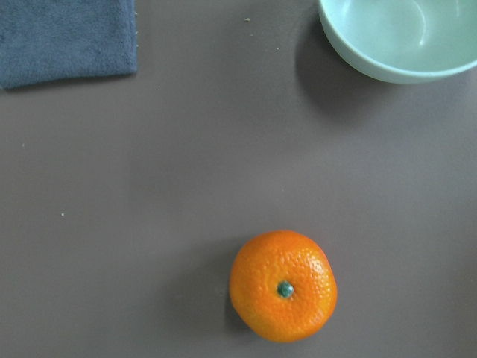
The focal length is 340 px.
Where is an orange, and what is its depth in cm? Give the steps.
Position in the image: (282, 285)
Edges: (266, 232), (297, 339)
Span in pixels = sqrt((297 - 266)^2 + (339 - 232)^2) = 111 px
Real span ≈ 6.5 cm
Distance = focal length * real span / span in pixels = 340 * 6.5 / 111 = 19.9 cm
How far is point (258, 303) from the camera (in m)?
0.194
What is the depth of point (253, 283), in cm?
20.2
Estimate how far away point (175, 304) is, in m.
0.247
